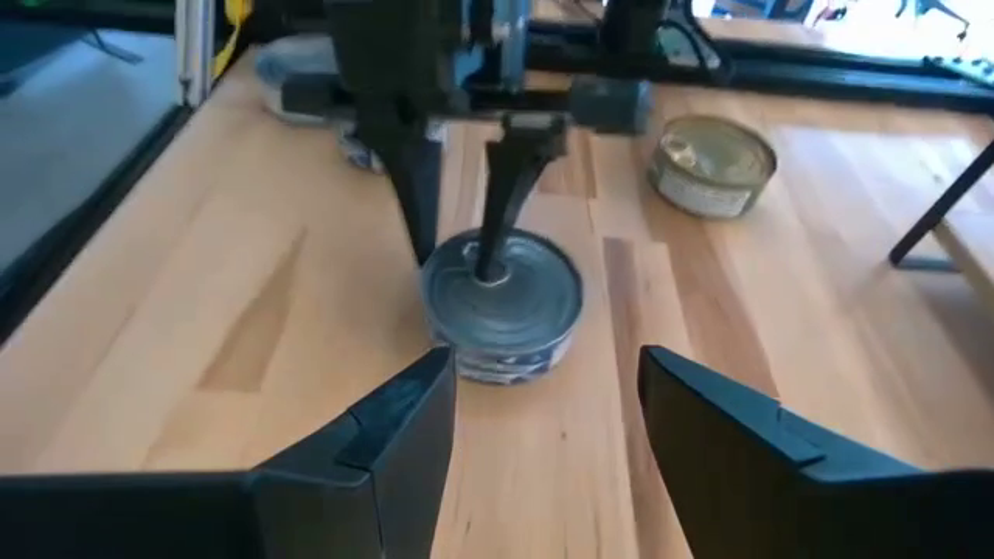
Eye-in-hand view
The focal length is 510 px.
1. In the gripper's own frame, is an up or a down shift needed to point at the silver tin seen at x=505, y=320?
Down.
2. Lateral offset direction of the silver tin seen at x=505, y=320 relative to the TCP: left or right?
Left.
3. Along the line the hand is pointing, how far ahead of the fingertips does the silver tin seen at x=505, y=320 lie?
5.4 in.
